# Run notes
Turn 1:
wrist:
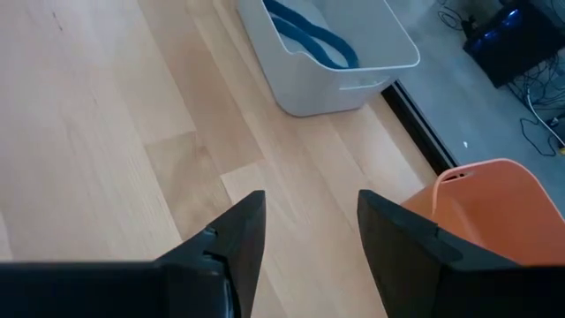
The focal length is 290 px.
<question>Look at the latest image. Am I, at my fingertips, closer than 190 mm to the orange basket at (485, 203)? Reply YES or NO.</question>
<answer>NO.</answer>
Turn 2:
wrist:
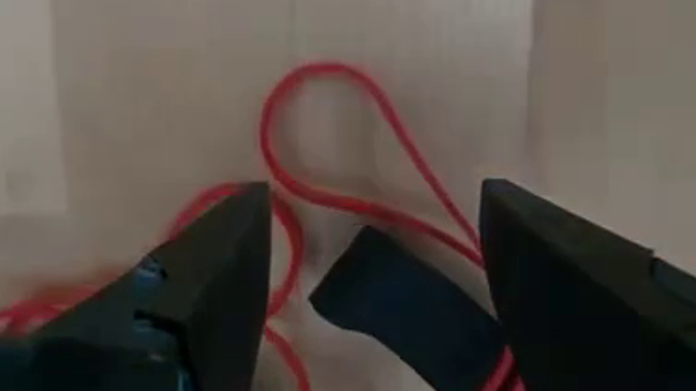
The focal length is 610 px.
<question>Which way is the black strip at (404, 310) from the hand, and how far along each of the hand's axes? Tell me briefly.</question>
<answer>That's 10 mm right, 29 mm down and 10 mm forward.</answer>
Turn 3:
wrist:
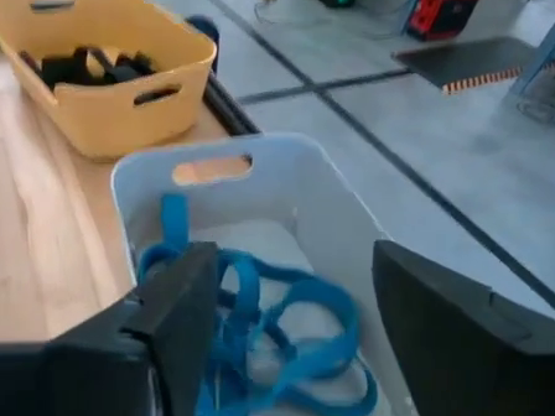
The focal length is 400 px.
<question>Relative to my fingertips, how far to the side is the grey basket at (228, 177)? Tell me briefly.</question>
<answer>Around 28 mm left.</answer>
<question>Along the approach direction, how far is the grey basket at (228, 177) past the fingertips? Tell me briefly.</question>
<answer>It's 177 mm.</answer>
